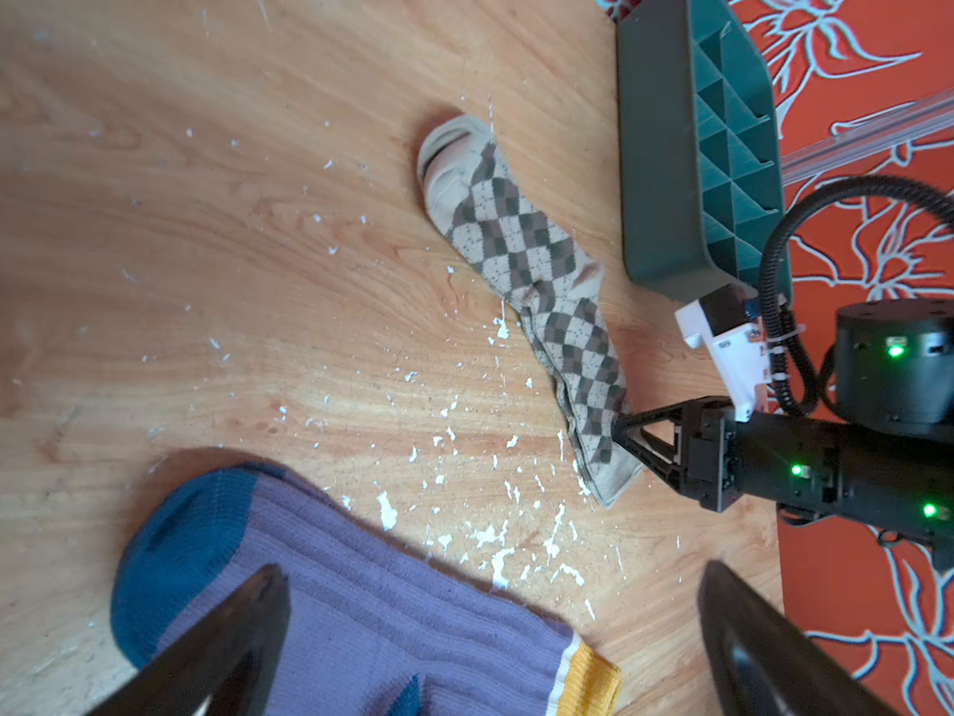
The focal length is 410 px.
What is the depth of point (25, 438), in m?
0.151
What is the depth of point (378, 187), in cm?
25.3
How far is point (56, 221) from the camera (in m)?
0.162
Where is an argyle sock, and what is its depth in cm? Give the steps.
Location: (529, 259)
Endpoints: (446, 123), (616, 416)
Span in pixels = sqrt((616 - 446)^2 + (416 - 123)^2) = 339 px
Actual span: about 25.7 cm
Distance = focal length * actual span / span in pixels = 410 * 25.7 / 339 = 31.1 cm
